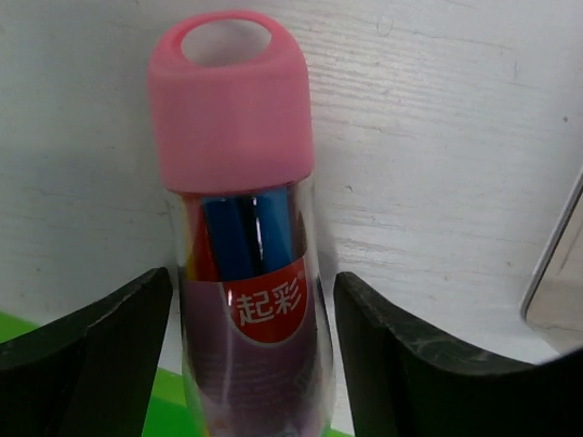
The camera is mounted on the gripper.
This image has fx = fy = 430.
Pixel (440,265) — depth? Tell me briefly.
Somewhere near 16.3cm.
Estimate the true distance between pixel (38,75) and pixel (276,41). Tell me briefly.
About 7.2cm.
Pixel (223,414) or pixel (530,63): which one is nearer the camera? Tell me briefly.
I'd say pixel (223,414).
